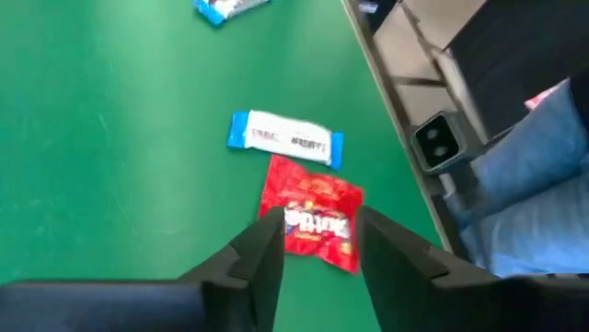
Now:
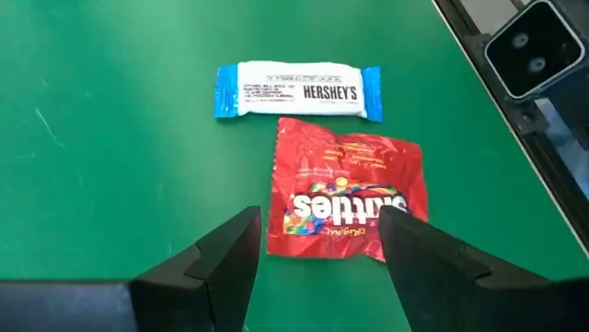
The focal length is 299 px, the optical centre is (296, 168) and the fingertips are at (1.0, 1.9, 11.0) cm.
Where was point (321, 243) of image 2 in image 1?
[290, 241]
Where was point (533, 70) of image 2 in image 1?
[437, 154]
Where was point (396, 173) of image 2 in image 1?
[344, 204]
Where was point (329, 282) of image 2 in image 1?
[292, 270]
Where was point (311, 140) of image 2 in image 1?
[291, 173]
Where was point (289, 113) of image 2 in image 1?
[278, 153]
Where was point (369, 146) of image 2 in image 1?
[330, 184]
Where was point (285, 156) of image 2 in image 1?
[272, 180]
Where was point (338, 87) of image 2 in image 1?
[313, 142]
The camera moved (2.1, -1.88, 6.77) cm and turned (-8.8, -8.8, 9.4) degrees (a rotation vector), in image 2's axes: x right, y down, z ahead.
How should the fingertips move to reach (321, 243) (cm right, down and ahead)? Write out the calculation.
In image 1: (290, 241)
Lens distortion: small
Without the rotation = (290, 241) rotated by (8.8, 8.8, -9.4) degrees = (344, 191)
Disparity in y = 191 - 243 = -52 px
Pixels from centre = 191 - 168 = 23 px
Depth = (focal length × move down - pixels from centre × move ahead) / disparity = (299 × (-1.88) - 23 × 6.77) / (-52) = (-562.12 - 155.71) / (-52) = -717.83 / (-52) = 13.8 cm
Right of the camera = (x - centre x) × depth / focal length = (321 - 296) × 13.8 / 299 = 1.2 cm
Down from the camera = (y - centre y) × depth / focal length = (243 - 168) × 13.8 / 299 = 3.5 cm
From the fingertips = (right, down, depth) - fingertips = (1.2, 3.5, 13.8) - (1.0, 1.9, 11.0) = (0.2, 1.6, 2.8) cm
Would the fingertips close on that exact spot? no
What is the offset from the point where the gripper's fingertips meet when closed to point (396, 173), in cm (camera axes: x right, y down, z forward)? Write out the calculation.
In image 1: (344, 204)
Lens distortion: small
Without the rotation = (344, 204) rotated by (8.8, 8.8, -9.4) degrees = (394, 146)
Disparity in y = 146 - 173 = -27 px
Pixels from centre = 146 - 168 = -22 px
Depth = (focal length × move down - pixels from centre × move ahead) / disparity = (299 × (-1.88) - (-22) × 6.77) / (-27) = (-562.12 - (-148.94)) / (-27) = -413.18 / (-27) = 15.3 cm
Right of the camera = (x - centre x) × depth / focal length = (396 - 296) × 15.3 / 299 = 5.1 cm
Down from the camera = (y - centre y) × depth / focal length = (173 - 168) × 15.3 / 299 = 0.3 cm
From the fingertips = (right, down, depth) - fingertips = (5.1, 0.3, 15.3) - (1.0, 1.9, 11.0) = (4.1, -1.6, 4.3) cm
Would the fingertips close on that exact spot? no
